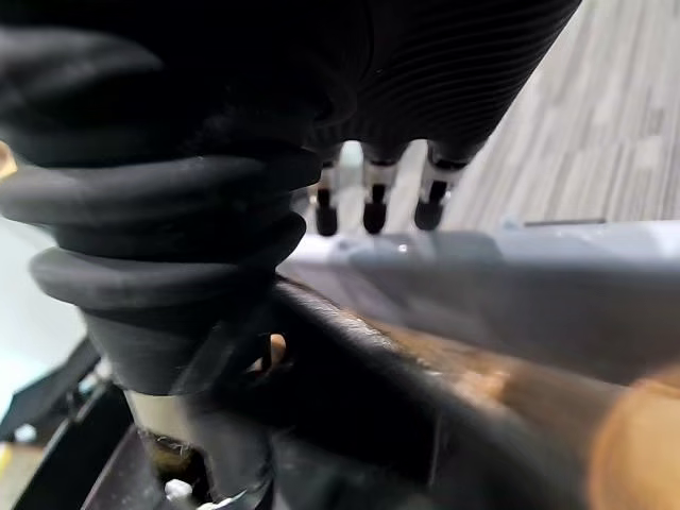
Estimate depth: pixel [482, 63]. 6.2 cm
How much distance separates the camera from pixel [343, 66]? 5.5 cm
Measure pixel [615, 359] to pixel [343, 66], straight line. 15.4 cm
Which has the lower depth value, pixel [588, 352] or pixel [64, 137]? pixel [64, 137]
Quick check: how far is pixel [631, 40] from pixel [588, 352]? 112.4 cm
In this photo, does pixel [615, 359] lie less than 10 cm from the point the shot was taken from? nope
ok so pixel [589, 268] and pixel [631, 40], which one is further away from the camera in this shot pixel [631, 40]
